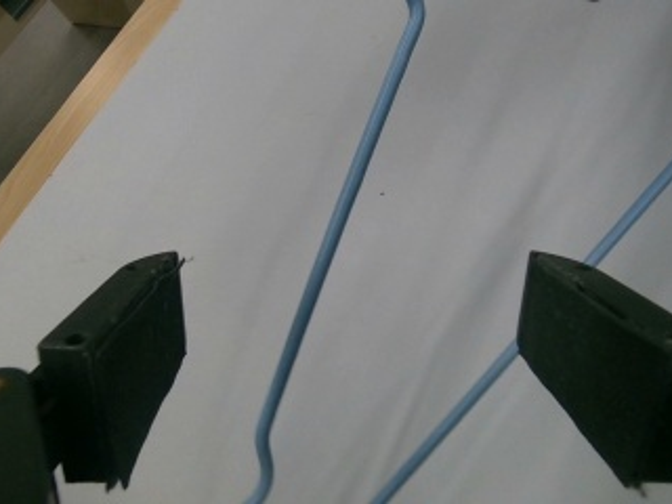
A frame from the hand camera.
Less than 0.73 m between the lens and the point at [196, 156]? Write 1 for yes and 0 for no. 1
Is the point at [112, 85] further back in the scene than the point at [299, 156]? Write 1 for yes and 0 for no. 1
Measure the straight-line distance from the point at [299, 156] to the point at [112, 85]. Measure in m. 0.258 m.
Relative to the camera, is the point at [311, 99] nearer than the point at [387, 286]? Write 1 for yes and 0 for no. 0
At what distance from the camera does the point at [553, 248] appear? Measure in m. 0.226 m.
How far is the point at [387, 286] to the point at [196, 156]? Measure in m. 0.178 m.
